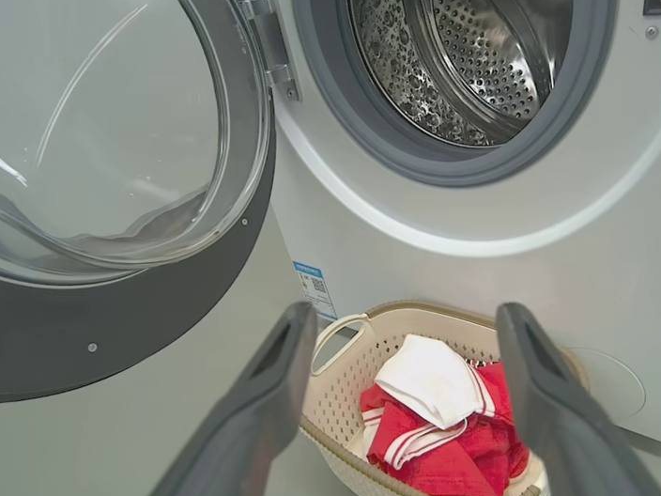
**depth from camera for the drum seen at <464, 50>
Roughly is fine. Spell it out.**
eighty-two centimetres

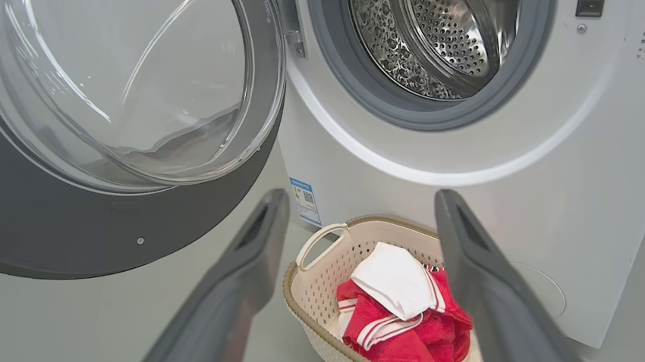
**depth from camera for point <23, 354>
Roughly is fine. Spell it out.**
seventy centimetres

